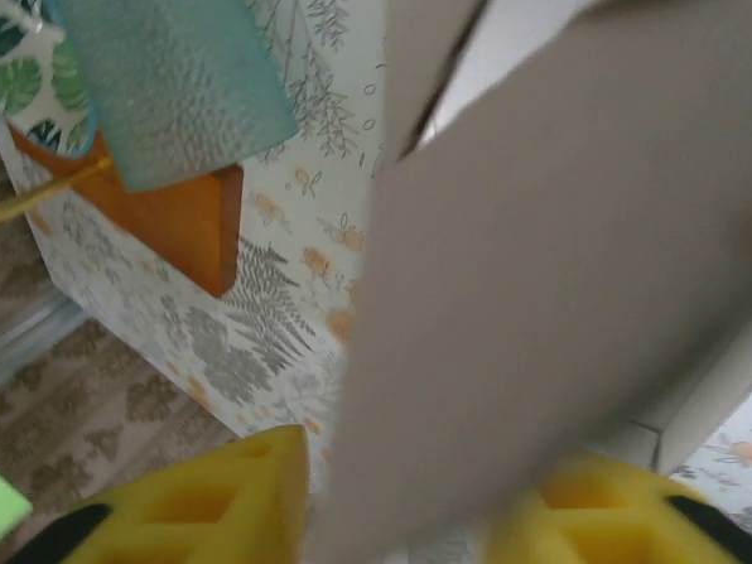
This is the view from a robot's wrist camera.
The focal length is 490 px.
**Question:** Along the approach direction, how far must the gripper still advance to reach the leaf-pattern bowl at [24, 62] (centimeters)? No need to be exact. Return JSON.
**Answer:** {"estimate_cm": 22}

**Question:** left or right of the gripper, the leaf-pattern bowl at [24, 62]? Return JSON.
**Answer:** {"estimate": "left"}

